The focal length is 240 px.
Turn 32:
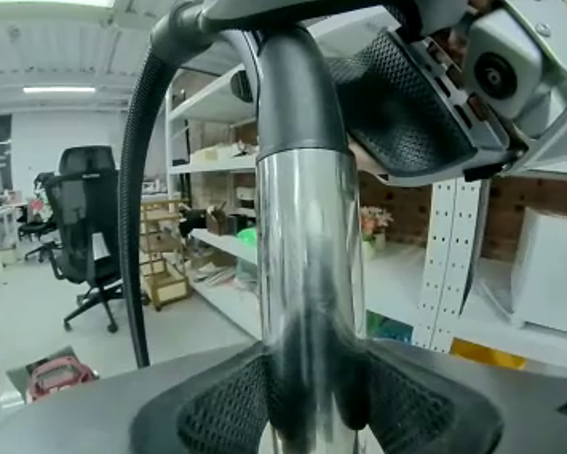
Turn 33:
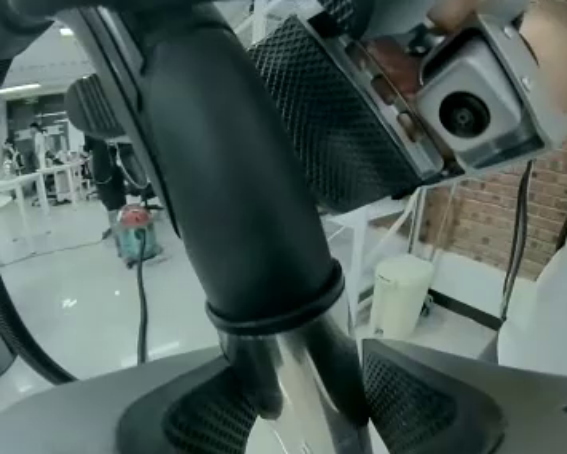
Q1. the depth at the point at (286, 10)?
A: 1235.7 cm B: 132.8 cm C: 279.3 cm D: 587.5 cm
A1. B

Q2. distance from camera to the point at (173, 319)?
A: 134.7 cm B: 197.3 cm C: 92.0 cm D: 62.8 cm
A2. A

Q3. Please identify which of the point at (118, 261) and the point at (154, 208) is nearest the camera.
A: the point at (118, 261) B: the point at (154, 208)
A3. A

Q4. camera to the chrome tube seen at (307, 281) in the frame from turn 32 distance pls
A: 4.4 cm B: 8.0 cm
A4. B

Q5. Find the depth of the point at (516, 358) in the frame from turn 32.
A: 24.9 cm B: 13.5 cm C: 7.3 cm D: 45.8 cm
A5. D

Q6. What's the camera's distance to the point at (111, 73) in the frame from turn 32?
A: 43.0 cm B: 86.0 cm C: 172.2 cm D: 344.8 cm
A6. D

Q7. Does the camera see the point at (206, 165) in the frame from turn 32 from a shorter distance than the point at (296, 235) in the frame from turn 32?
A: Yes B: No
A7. B

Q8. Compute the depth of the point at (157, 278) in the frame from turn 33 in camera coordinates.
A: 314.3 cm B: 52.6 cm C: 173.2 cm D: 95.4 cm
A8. C

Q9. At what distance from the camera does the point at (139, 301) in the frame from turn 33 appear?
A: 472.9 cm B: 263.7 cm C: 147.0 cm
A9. C

